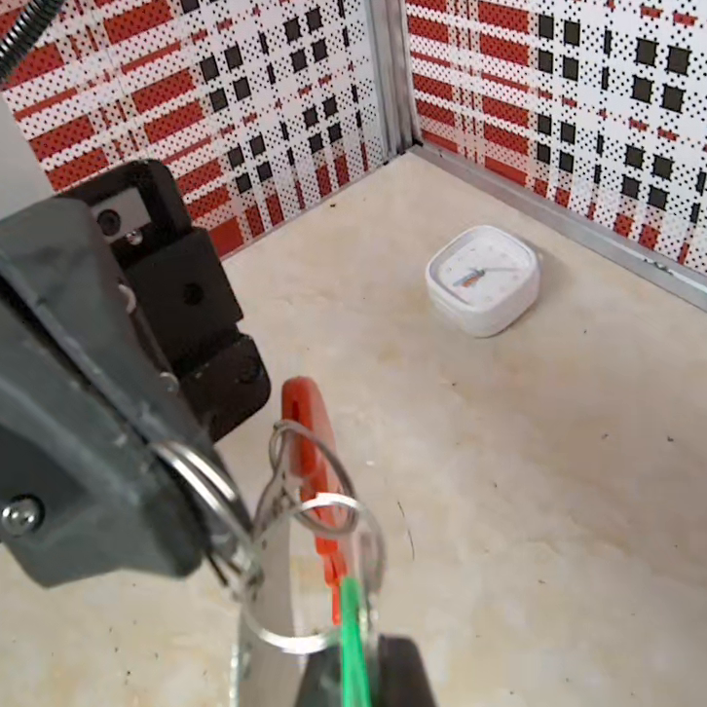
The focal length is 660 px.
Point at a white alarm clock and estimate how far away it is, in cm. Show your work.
Pixel: (483, 274)
Edges: (446, 316), (521, 241)
Apparent span = √((521 - 446)² + (316 - 241)²) = 106 px
Physical span ≈ 10.0 cm
Distance = focal length · physical span / apparent span = 660 · 10.0 / 106 = 62.3 cm
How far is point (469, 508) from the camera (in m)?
0.488
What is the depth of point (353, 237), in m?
0.742
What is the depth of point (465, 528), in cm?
47.9
